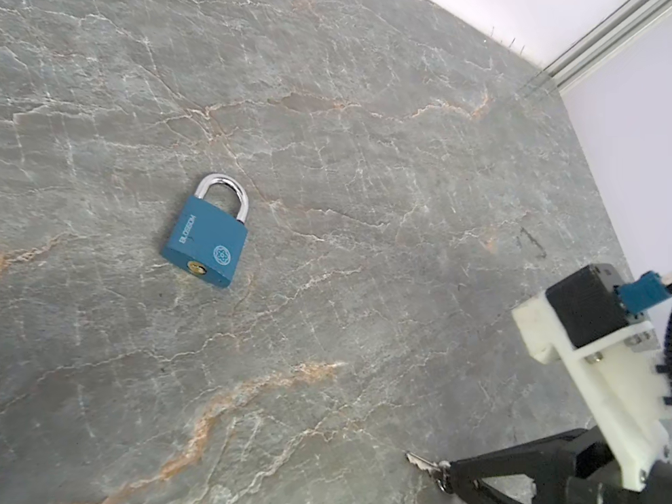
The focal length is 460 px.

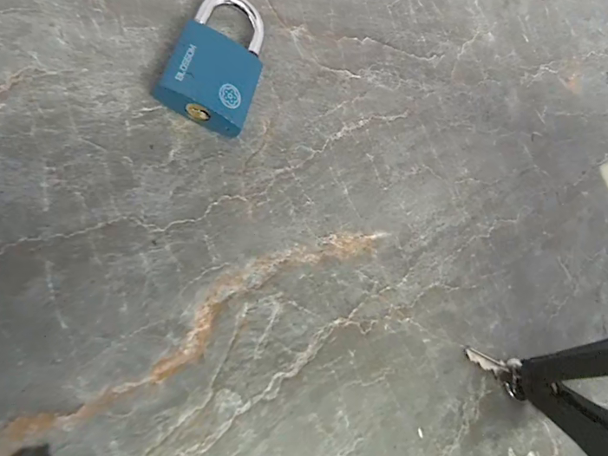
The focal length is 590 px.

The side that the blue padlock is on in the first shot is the left.
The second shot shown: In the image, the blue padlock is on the left.
